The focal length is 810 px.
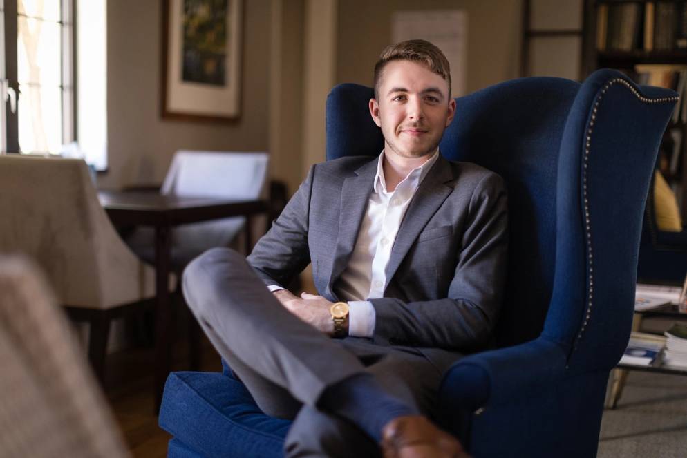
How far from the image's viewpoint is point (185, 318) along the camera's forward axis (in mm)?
4164

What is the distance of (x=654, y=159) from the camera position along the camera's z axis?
173 cm

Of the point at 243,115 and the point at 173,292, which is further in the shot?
the point at 243,115

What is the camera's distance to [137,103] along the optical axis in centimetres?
405

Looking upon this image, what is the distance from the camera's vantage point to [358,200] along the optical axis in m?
1.84

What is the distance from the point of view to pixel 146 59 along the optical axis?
4.10m

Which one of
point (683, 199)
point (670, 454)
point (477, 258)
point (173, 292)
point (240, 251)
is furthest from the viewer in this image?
point (683, 199)

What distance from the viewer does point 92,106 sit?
3.83m

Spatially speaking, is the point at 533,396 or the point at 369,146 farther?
the point at 369,146

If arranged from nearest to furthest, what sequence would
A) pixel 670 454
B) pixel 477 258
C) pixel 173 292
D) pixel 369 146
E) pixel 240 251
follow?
1. pixel 477 258
2. pixel 369 146
3. pixel 670 454
4. pixel 173 292
5. pixel 240 251

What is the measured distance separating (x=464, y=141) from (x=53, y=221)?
4.84 ft

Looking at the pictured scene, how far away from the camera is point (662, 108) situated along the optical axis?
5.61 feet

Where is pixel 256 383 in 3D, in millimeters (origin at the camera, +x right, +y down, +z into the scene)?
(-163, 291, 1519)

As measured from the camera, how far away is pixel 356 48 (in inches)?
246

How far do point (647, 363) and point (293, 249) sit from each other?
3.50 feet

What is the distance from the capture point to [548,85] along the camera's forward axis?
1.86 metres

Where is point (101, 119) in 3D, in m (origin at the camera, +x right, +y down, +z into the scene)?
(-1.15, -0.52, 3.82)

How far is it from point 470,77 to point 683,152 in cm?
166

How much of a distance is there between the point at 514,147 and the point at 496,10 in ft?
14.1

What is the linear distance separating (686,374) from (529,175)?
81 centimetres

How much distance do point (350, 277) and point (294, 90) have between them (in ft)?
14.6

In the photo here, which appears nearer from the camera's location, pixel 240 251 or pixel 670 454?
pixel 670 454

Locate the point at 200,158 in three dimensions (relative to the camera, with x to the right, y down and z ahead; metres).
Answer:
(-0.68, -0.34, 3.86)
